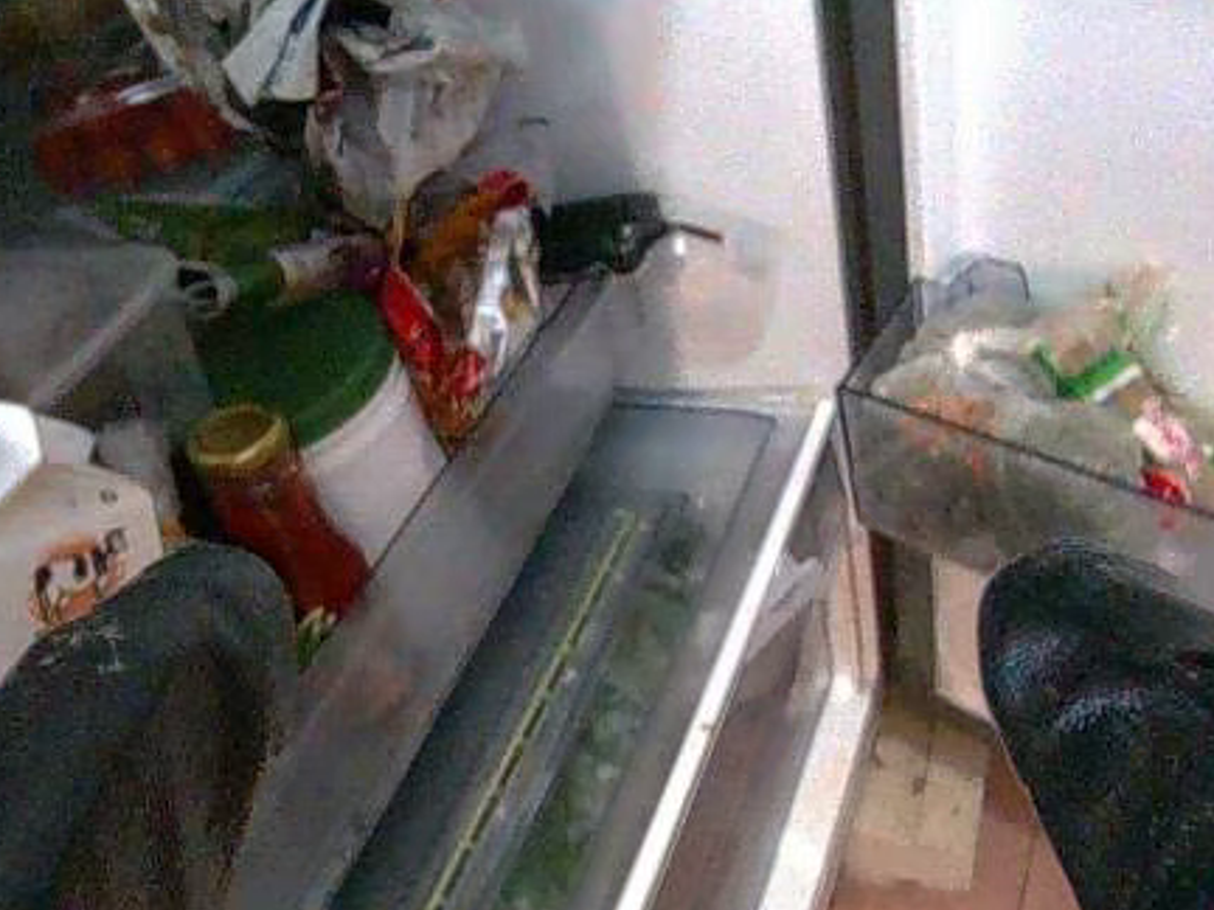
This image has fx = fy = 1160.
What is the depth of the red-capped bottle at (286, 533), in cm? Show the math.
Real size ≈ 10.4 cm
Edge pixels: (214, 410), (335, 616)
Size in pixels = √((335 - 214)² + (616 - 410)²) = 239 px
Distance = focal length · real size / size in pixels = 1160 · 10.4 / 239 = 50.5 cm
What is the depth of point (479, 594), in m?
0.615
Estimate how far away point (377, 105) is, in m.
0.540
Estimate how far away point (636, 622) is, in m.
0.634
